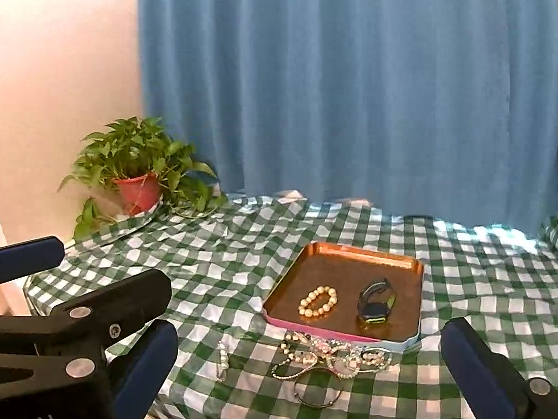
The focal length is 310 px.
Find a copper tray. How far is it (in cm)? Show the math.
Position in the image: (349, 270)
Opposite edges: (278, 281), (420, 305)
Apparent size = √((420 - 278)² + (305 - 281)²) = 144 px
Real size ≈ 25.8 cm
Distance = focal length · real size / apparent size = 310 · 25.8 / 144 = 55.5 cm
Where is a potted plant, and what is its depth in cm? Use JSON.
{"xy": [134, 159], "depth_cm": 75.9}
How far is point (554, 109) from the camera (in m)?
0.51
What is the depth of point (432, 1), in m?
0.53
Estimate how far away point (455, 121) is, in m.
0.64
